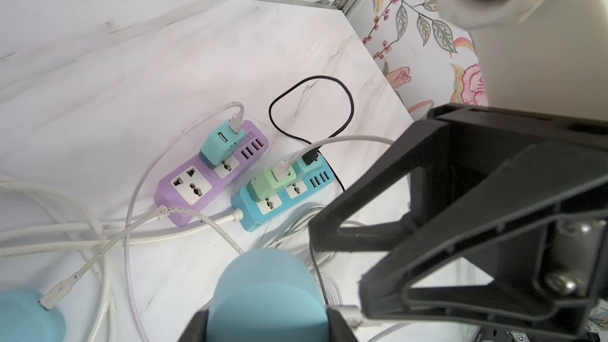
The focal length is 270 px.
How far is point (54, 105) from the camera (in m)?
0.29
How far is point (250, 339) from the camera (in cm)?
7.3
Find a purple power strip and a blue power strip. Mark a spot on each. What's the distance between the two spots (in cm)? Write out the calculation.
Purple power strip: pixel (191, 186), depth ≈ 30.0 cm
Blue power strip: pixel (260, 212), depth ≈ 32.2 cm
Offset across the image ≈ 8.2 cm
Depth offset = 32.2 - 30.0 = 2.2 cm
Distance = sqrt(offset across the image^2 + depth offset^2) = sqrt(8.2^2 + 2.2^2) = 8.5 cm
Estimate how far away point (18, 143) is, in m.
0.26
